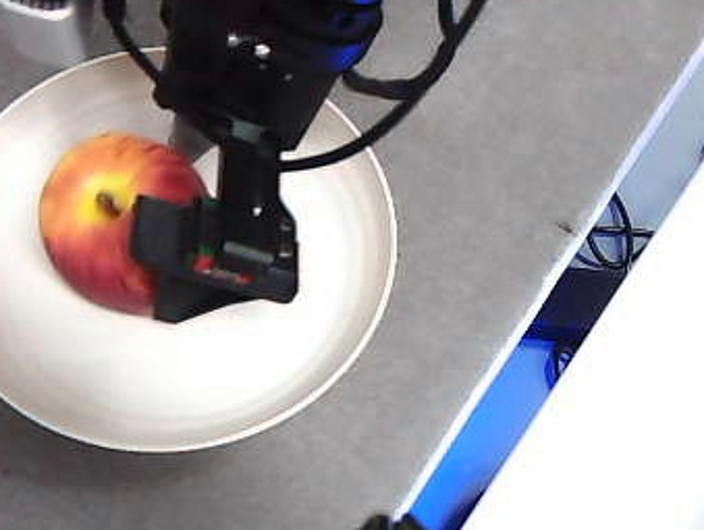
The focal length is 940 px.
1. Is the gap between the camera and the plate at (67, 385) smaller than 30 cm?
no
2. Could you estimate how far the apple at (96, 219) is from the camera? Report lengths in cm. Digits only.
38.7
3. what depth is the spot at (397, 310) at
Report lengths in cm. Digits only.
44.0
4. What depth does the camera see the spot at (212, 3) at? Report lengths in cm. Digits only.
30.3
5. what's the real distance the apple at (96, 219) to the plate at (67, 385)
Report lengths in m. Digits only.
0.075
